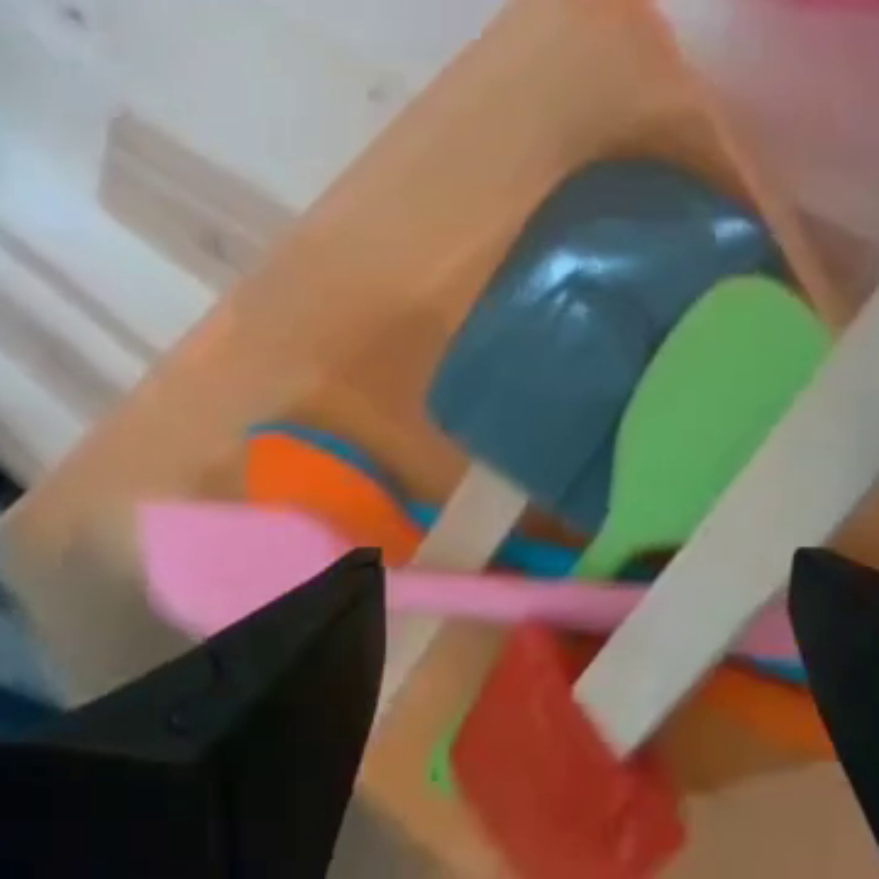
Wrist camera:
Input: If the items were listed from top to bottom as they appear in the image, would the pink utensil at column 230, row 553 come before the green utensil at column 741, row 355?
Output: no
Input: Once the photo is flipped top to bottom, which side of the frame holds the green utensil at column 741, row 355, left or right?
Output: right
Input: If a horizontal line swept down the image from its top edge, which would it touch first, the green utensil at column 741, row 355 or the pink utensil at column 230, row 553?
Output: the green utensil
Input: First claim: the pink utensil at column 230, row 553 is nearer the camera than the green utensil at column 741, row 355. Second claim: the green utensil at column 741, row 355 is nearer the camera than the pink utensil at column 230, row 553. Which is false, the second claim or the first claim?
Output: the first claim
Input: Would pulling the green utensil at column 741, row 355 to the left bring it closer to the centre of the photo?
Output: yes
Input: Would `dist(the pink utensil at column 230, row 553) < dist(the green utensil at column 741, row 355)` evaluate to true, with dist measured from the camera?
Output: no
